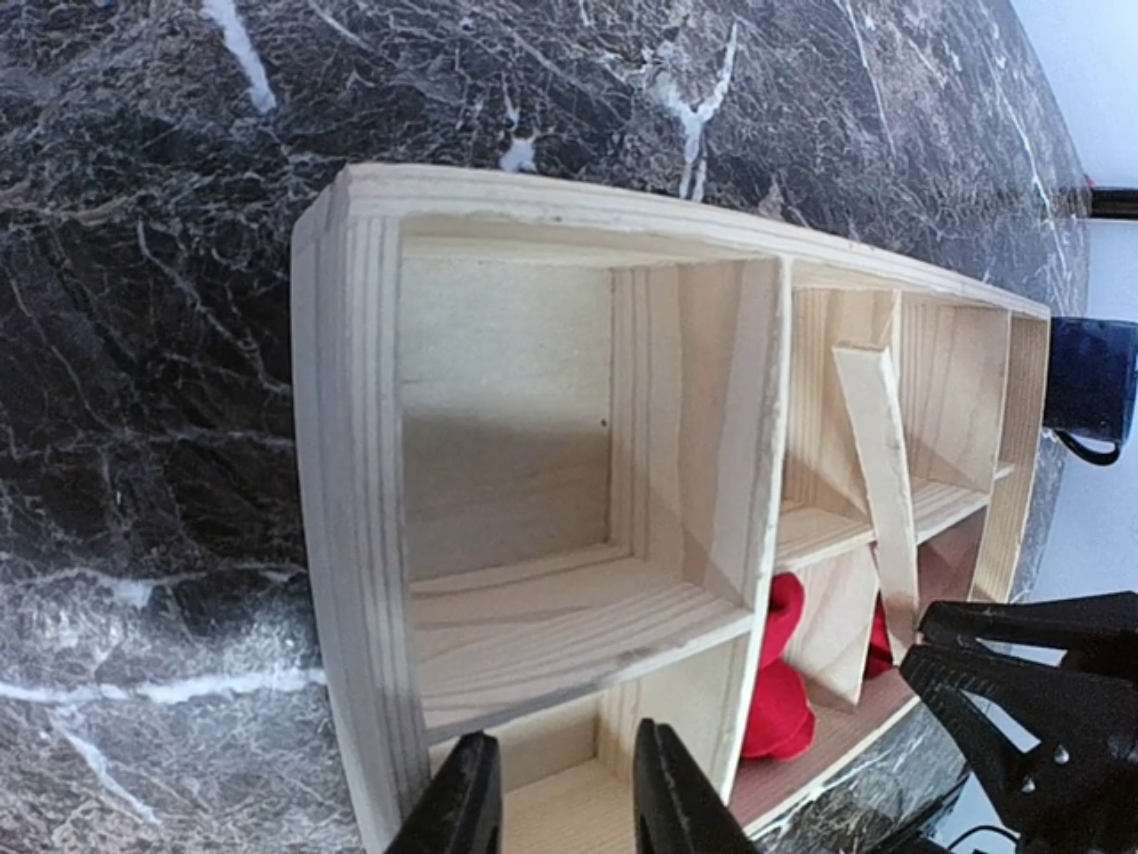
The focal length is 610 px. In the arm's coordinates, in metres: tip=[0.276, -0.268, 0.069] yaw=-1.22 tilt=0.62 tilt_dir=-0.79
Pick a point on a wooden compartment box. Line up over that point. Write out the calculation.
Wooden compartment box: at (594, 408)
Going straight down, the gripper lands at: (431, 614)
Error right in the image ~ 0.043 m
Error up in the image ~ 0.045 m
Image right, in the arm's axes = (cos(yaw), sin(yaw)) = (cos(-1.22), sin(-1.22)) = (0.344, -0.939)
Image up, in the arm's axes = (-sin(yaw), cos(yaw)) = (0.939, 0.344)
Move = error right * image right + error up * image up = 0.043 * (0.344, -0.939) + 0.045 * (0.939, 0.344) = (0.057, -0.025) m
Target = tip + move = (0.276, -0.268) + (0.057, -0.025) = (0.333, -0.293) m
Length of the move = sqrt(0.057**2 + (-0.025)**2) = 0.062 m
Lined up before the move (within 0.02 m)? 0.062 >= 0.02, so no
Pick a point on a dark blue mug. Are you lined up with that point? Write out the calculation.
Dark blue mug: at (1085, 365)
Going straight down, the gripper lands at: (431, 614)
Error right in the image ~ 0.427 m
Error up in the image ~ 0.047 m
Image right, in the arm's axes = (cos(yaw), sin(yaw)) = (cos(-1.22), sin(-1.22)) = (0.344, -0.939)
Image up, in the arm's axes = (-sin(yaw), cos(yaw)) = (0.939, 0.344)
Move = error right * image right + error up * image up = 0.427 * (0.344, -0.939) + 0.047 * (0.939, 0.344) = (0.191, -0.385) m
Target = tip + move = (0.276, -0.268) + (0.191, -0.385) = (0.467, -0.653) m
Length of the move = sqrt(0.191**2 + (-0.385)**2) = 0.430 m
Lined up (within 0.02 m)? 0.430 >= 0.02, so no
